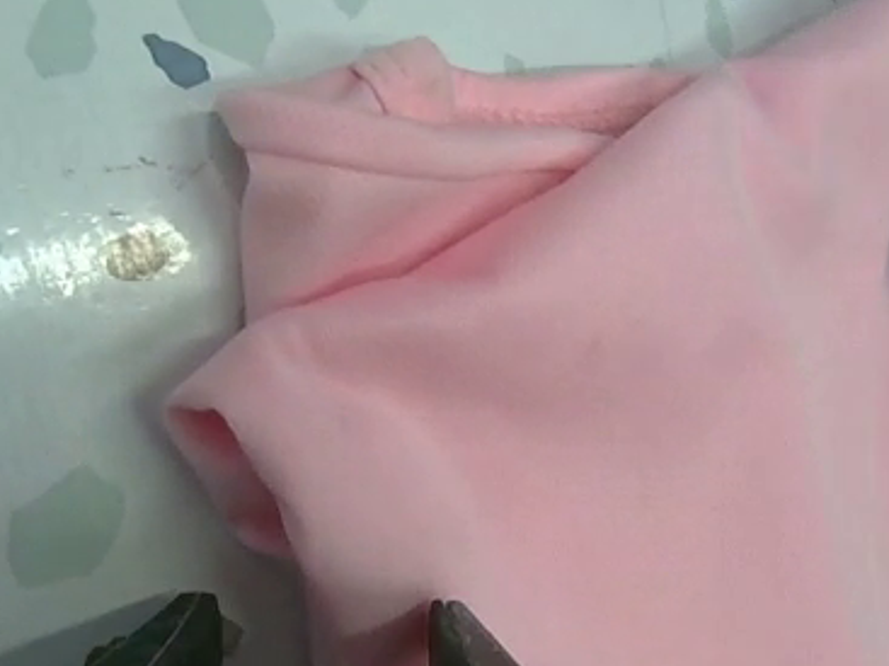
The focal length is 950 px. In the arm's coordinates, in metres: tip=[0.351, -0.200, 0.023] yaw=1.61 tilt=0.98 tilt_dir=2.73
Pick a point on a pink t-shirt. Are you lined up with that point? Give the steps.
Pink t-shirt: pixel (614, 359)
Where the gripper would land if lowered straight down: (322, 619)
Offset right in the image ≈ 0.049 m
Offset up in the image ≈ 0.042 m
Image right, in the arm's axes = (cos(yaw), sin(yaw)) = (cos(1.61), sin(1.61)) = (-0.039, 0.999)
Image up, in the arm's axes = (-sin(yaw), cos(yaw)) = (-0.999, -0.039)
Move = offset right · image right + offset up · image up = 0.049 · (-0.039, 0.999) + 0.042 · (-0.999, -0.039) = (-0.044, 0.047) m
Target = tip + move = (0.351, -0.200) + (-0.044, 0.047) = (0.307, -0.153) m
Distance to move = √((-0.044)² + 0.047²) = 0.064 m
Lined up (within 0.02 m)? 0.064 ≥ 0.02, so no
